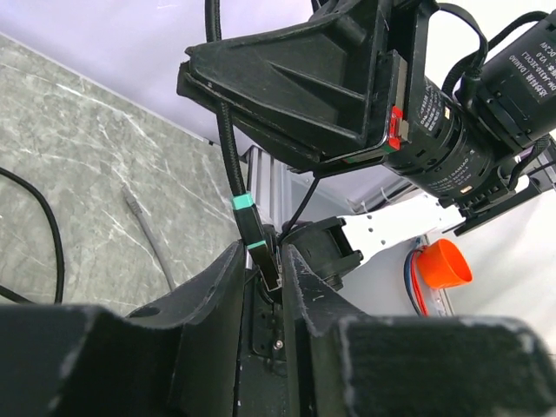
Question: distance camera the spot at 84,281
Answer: 13.8 inches

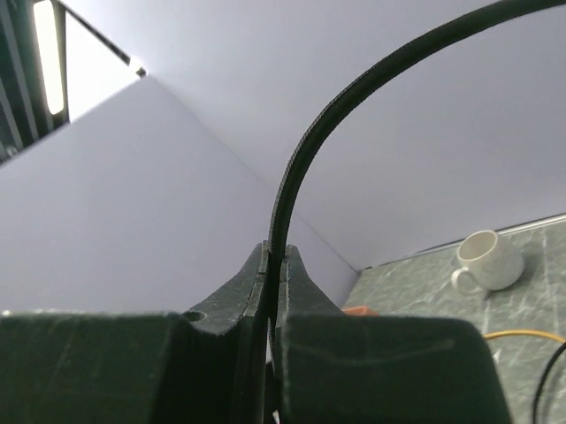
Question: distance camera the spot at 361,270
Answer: 44.7 inches

